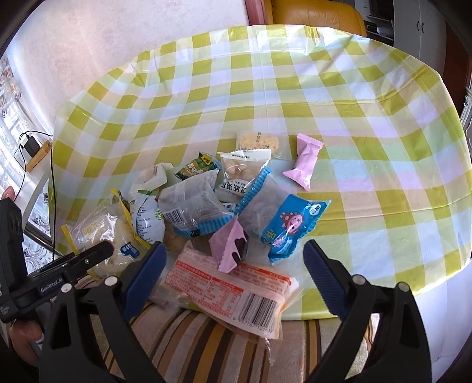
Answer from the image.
Prompt: When you look at this picture and think about how far things are from the camera, which would you say is nearer, the pink candy pillow or the pink zigzag-edged wrapper @ (x=228, y=250)? Tell me briefly.
Response: The pink zigzag-edged wrapper, I think.

Prompt: Could you tell me the width of the pink zigzag-edged wrapper @ (x=228, y=250)? In inches, please. Tell me briefly.
Response: I'd put it at 1.1 inches.

Prompt: Of the two, the orange-printed wrapper @ (x=230, y=291) and the blue cartoon packet, which one is farther back? Tell me briefly.
Response: The blue cartoon packet is more distant.

